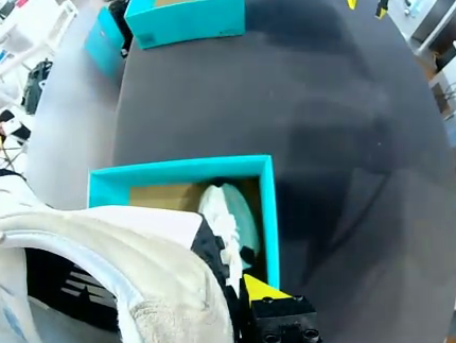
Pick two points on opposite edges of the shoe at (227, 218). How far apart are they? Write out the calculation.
Real span ≈ 15.0 cm
Edge pixels: (214, 186), (247, 268)
Span in pixels = √((247 − 214)² + (268 − 186)²) = 88 px
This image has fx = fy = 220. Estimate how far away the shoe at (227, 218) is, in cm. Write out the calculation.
Distance from the camera = focal length × real span ÷ span in pixels = 220 × 15.0 ÷ 88 = 37.5 cm
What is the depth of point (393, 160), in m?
0.435
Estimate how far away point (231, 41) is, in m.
0.516
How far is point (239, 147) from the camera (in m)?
0.467
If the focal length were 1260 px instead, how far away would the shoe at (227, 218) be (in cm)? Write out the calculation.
Distance from the camera = focal length × real span ÷ span in pixels = 1260 × 15.0 ÷ 88 = 214.8 cm
